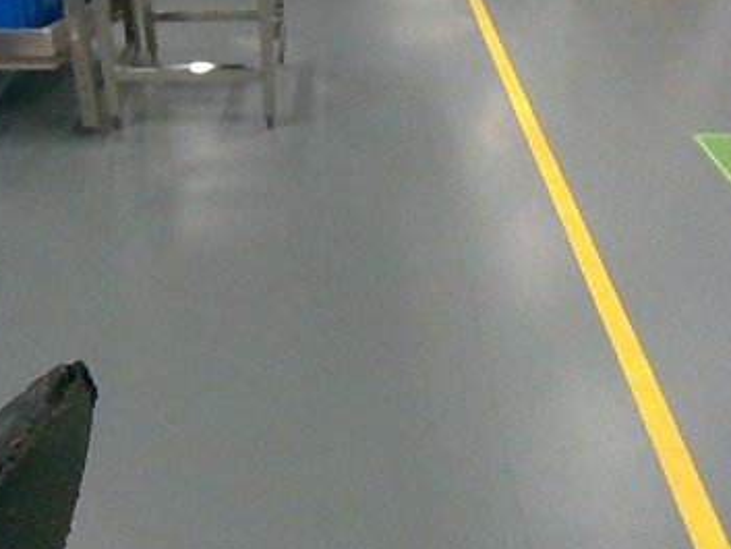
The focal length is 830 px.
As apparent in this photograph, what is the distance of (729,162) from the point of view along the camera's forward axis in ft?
7.782

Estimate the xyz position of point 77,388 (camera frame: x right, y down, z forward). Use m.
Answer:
(-0.032, 0.013, 0.095)

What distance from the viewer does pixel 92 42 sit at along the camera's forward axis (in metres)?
2.344

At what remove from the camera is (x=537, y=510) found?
1.345 m

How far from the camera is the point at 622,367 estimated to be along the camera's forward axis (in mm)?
1632

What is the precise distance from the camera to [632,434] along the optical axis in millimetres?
1483

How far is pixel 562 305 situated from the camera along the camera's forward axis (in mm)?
1790

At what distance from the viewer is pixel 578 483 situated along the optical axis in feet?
4.565

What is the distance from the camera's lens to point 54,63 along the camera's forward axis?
2201 mm

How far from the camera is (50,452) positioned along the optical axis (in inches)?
3.43

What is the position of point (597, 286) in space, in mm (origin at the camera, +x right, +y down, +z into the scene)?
(510, 26, 1853)
